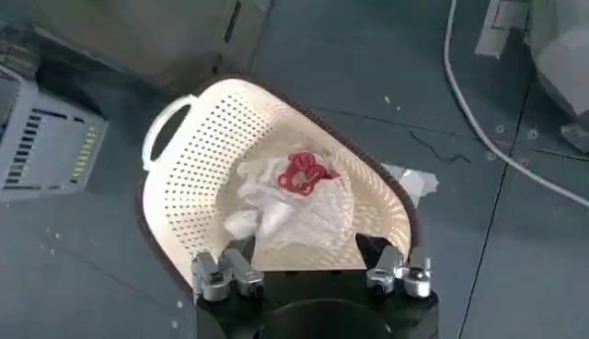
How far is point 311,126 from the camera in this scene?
0.389 meters

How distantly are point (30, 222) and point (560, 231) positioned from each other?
1.126 meters

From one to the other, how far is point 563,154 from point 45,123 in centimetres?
89.5

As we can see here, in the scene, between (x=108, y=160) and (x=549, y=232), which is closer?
(x=549, y=232)

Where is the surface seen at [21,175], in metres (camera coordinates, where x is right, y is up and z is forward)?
(-0.536, -0.004, 0.590)

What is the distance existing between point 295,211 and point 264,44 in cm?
35.2

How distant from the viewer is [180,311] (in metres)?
0.599

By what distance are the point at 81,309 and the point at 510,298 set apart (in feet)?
2.799

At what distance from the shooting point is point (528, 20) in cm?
44.4

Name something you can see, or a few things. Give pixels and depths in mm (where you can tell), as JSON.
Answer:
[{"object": "white cable", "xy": [475, 122]}, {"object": "basket", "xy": [202, 174], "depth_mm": 502}]

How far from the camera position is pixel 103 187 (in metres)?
0.721

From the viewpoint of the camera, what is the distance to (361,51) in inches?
21.43

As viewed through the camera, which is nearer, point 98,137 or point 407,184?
point 407,184

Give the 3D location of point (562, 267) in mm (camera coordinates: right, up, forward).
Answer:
(363, -128, 409)

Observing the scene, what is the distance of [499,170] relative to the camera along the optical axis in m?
0.448

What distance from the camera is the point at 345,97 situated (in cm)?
54.6

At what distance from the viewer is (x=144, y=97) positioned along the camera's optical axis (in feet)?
2.319
